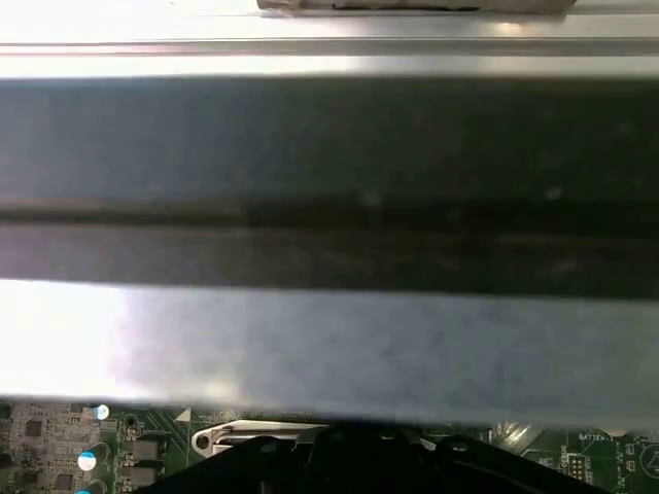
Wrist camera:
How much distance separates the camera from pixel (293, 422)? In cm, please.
16.5 centimeters.
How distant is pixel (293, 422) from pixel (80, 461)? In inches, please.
3.4 inches.
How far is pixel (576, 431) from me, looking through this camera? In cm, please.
15.8 centimeters.
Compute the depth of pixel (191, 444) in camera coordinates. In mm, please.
168 millimeters.
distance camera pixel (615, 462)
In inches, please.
6.2 inches.
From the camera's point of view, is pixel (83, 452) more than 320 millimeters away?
No.
